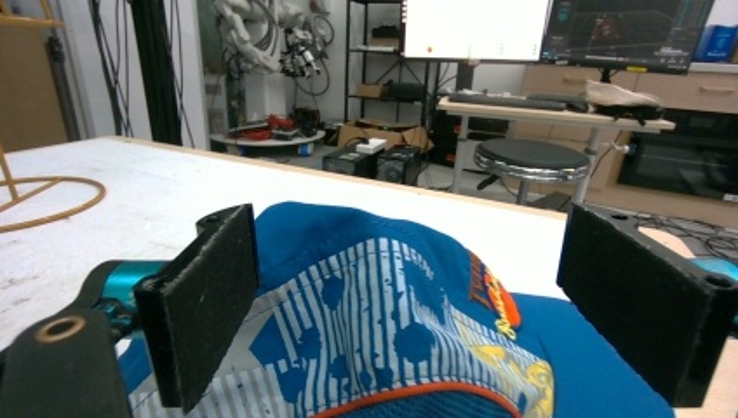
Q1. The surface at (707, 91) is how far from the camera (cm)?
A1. About 200.5 cm.

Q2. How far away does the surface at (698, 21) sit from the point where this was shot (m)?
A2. About 1.413 m.

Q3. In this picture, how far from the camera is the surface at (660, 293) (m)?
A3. About 0.069 m.

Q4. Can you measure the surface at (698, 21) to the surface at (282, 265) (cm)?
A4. About 194.2 cm.

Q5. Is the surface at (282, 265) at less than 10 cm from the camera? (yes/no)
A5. No.

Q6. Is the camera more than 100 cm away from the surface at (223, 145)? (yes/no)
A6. Yes.

